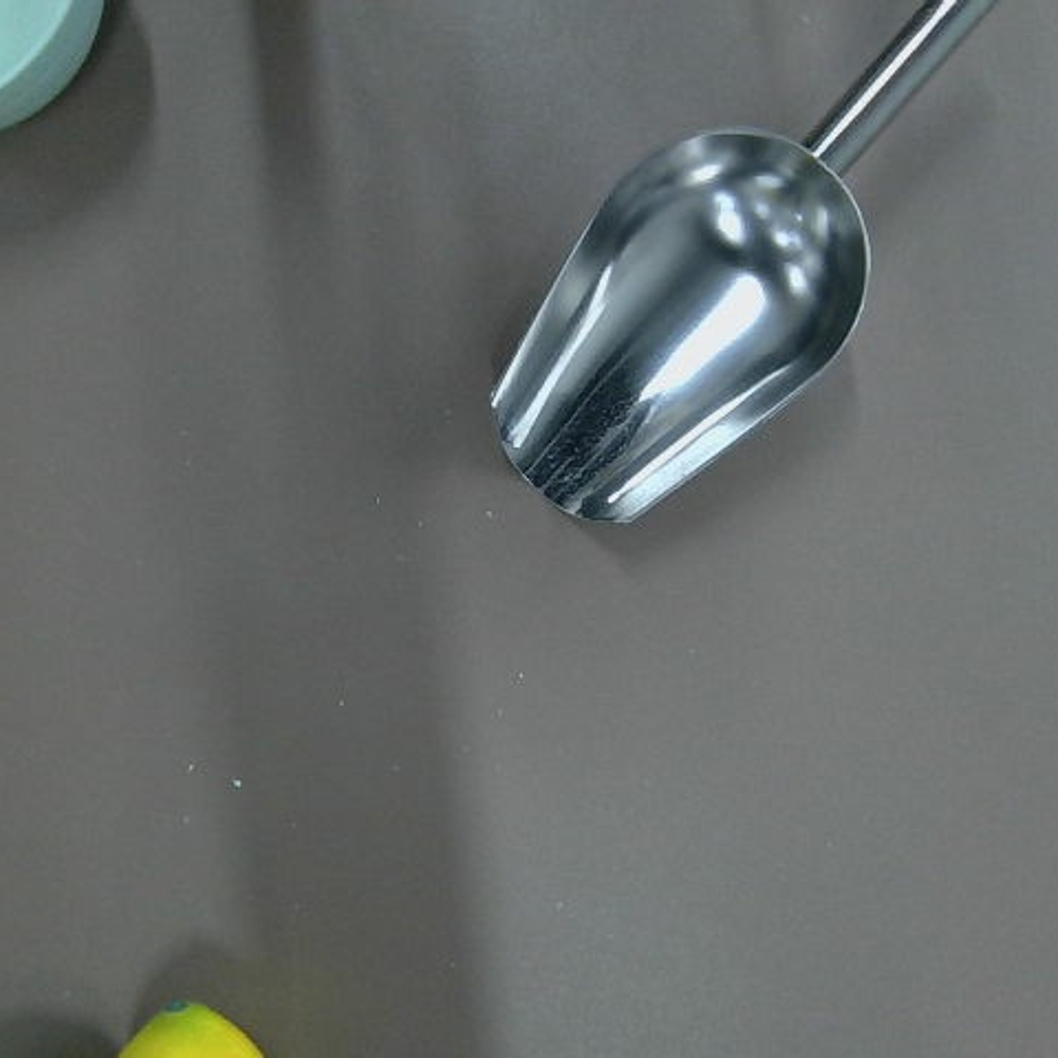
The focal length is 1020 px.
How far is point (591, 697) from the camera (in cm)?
38.2
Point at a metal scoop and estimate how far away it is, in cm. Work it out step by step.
Location: (688, 320)
Opposite edges: (639, 163), (861, 311)
Span in pixels = √((861 − 639)² + (311 − 163)²) = 267 px
Physical span ≈ 9.2 cm
Depth = focal length × physical span / span in pixels = 1020 × 9.2 / 267 = 35.1 cm
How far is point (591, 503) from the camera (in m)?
0.37
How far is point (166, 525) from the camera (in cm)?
40.1
